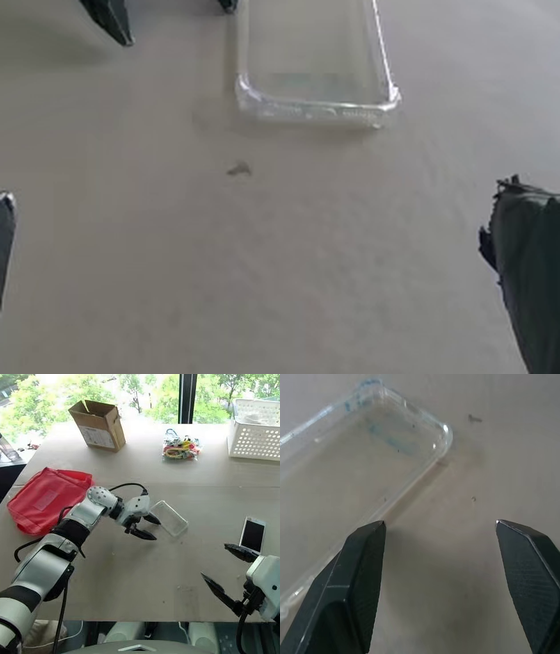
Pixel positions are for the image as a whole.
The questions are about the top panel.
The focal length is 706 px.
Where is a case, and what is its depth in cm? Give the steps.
Position in the image: (315, 25)
Endpoints: (235, 21), (379, 21)
Size in the image = 379 - 235 = 144 px
Real size ≈ 6.1 cm
Distance from the camera = focal length * real size / size in the image = 706 * 6.1 / 144 = 29.9 cm
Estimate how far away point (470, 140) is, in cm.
24.9
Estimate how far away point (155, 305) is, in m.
0.200
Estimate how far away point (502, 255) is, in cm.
9.7
